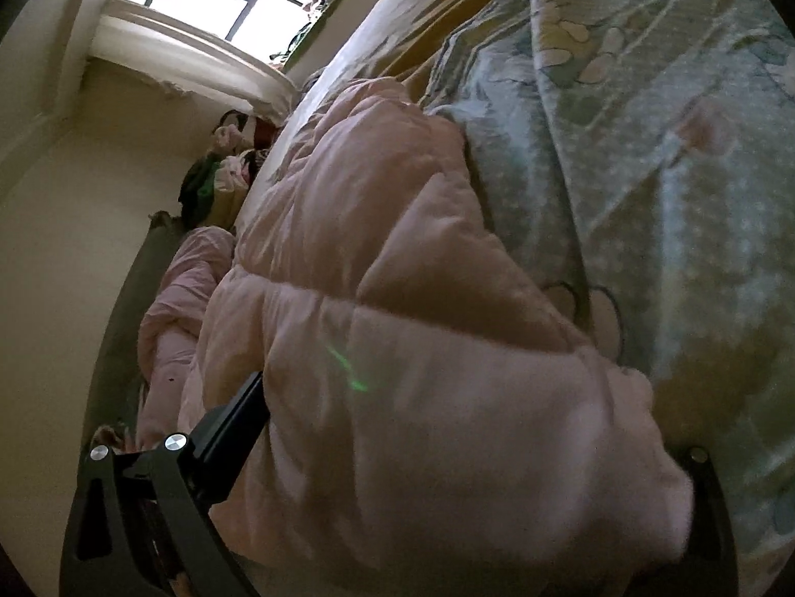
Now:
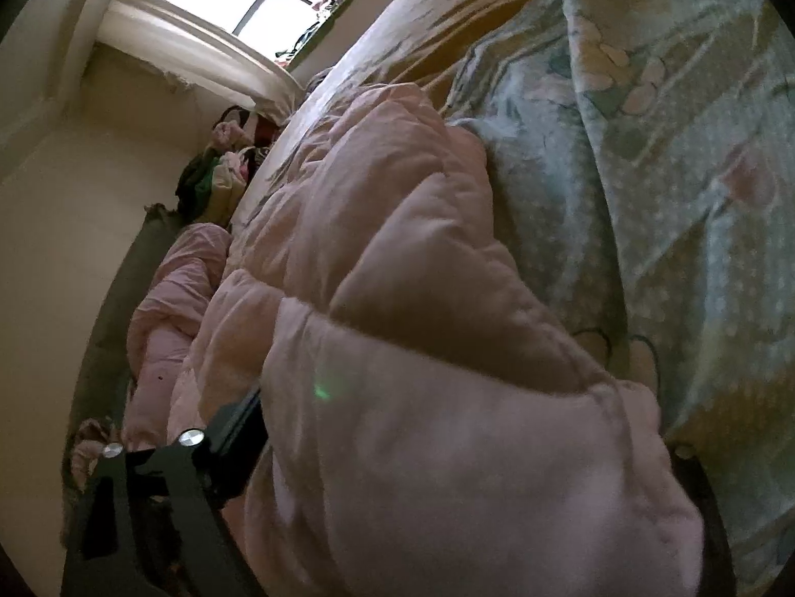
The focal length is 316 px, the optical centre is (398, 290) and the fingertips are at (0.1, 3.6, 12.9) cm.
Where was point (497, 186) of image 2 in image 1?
[470, 164]
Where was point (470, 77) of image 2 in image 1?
[445, 66]
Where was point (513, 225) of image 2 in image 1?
[485, 198]
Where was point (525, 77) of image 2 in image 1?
[492, 60]
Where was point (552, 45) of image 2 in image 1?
[521, 29]
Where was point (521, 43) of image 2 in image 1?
[491, 29]
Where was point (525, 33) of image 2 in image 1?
[494, 19]
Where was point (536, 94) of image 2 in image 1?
[501, 75]
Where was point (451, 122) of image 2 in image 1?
[429, 110]
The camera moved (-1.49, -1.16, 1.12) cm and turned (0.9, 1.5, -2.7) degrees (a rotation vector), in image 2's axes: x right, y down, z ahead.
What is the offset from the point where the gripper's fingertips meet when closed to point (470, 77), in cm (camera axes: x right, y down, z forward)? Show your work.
In image 1: (445, 66)
Lens distortion: too large to triangulate
Depth by eye ~ 20.0 cm
Right of the camera ~ 5.6 cm
Down from the camera ~ -16.5 cm
Offset = (right, down, depth) - fingertips = (5.6, -16.5, 20.0) - (0.1, 3.6, 12.9) = (5.5, -20.1, 7.1) cm
Between the fingers? no
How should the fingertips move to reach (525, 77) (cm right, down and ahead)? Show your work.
In image 1: (492, 60)
Lens distortion: too large to triangulate
Depth by eye ~ 15.5 cm
Right of the camera ~ 8.1 cm
Down from the camera ~ -13.6 cm
Offset = (right, down, depth) - fingertips = (8.1, -13.6, 15.5) - (0.1, 3.6, 12.9) = (8.0, -17.2, 2.6) cm
Between the fingers? no
